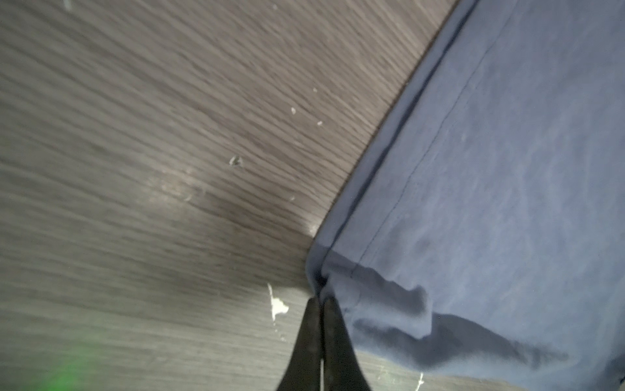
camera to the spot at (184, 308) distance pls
9.1 centimetres
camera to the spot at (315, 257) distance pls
10.0 centimetres
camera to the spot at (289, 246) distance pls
9.6 centimetres
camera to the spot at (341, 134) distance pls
8.7 centimetres
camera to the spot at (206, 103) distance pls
7.2 centimetres
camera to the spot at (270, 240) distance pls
9.3 centimetres
